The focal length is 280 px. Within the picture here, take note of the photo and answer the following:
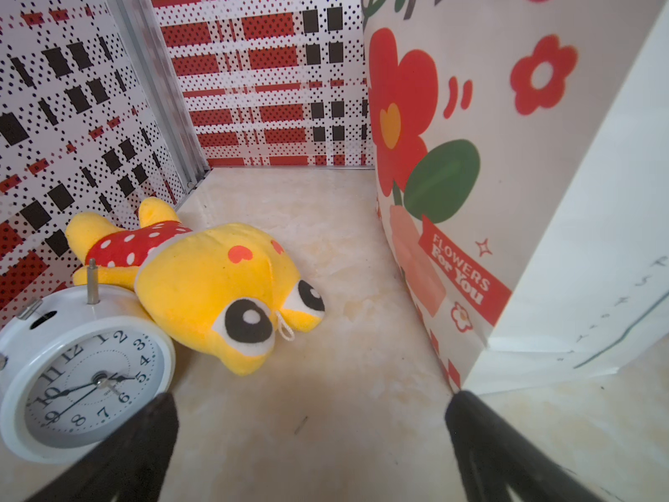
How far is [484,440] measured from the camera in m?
0.08

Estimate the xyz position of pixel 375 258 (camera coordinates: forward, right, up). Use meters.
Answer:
(0.287, 0.040, -0.007)

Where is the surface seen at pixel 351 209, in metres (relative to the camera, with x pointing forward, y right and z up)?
(0.348, 0.020, 0.047)

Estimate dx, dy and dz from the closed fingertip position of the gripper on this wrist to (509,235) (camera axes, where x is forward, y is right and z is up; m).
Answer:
(0.027, 0.079, 0.056)

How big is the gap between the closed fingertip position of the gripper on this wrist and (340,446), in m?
0.10

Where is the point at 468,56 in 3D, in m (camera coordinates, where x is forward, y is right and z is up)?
(0.122, 0.055, 0.076)

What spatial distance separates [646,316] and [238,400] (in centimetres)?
23.5

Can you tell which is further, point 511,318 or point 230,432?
point 230,432

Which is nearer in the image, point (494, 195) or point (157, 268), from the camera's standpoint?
point (494, 195)

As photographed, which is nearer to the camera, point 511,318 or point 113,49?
point 511,318

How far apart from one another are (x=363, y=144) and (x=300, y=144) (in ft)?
0.34

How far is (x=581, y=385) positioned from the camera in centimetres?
19.6

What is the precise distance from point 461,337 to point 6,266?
38.1cm

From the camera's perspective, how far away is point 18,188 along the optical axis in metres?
0.24

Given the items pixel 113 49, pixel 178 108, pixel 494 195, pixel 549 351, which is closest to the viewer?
pixel 494 195

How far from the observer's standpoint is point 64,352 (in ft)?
0.44

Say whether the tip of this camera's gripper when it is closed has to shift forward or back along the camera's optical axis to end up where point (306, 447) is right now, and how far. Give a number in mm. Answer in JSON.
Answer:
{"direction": "forward", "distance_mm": 79}

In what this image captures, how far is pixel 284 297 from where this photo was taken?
20.1cm

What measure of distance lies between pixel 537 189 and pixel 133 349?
0.721 ft

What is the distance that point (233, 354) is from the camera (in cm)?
15.1

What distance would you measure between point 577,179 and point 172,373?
0.23 metres

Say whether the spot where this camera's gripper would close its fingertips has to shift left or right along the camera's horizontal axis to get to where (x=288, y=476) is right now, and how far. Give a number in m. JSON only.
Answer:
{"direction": "left", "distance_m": 0.019}

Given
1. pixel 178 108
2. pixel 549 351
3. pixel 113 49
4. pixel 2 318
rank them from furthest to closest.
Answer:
1. pixel 178 108
2. pixel 113 49
3. pixel 2 318
4. pixel 549 351

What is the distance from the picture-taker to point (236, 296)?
17.1 centimetres

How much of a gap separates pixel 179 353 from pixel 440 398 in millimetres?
196

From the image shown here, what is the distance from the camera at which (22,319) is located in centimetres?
14.0

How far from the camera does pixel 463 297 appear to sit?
0.524 feet
